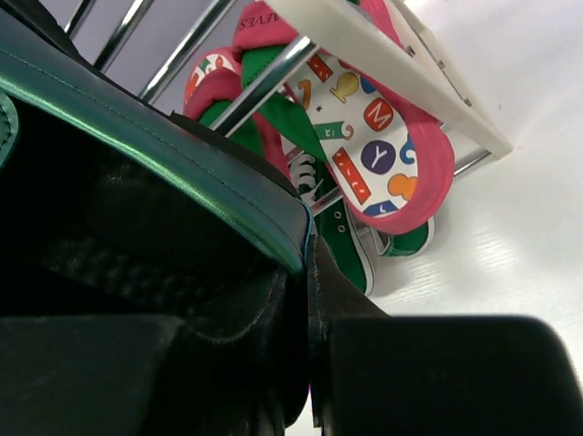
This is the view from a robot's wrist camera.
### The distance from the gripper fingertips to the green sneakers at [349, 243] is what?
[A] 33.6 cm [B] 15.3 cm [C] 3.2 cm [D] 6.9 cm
A

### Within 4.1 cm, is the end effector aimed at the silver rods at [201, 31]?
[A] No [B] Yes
A

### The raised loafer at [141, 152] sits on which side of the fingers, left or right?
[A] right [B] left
B

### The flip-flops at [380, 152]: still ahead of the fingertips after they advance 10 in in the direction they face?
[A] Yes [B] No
B

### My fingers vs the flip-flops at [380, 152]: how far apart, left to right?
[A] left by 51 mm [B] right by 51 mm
B

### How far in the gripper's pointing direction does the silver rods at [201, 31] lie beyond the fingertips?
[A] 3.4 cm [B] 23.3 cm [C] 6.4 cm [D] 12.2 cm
D

